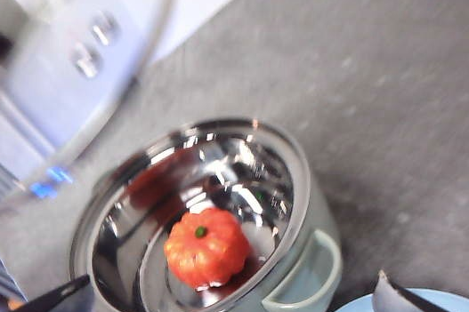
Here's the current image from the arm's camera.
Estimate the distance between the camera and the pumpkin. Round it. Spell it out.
thirty-six centimetres

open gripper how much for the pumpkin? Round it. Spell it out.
eight centimetres

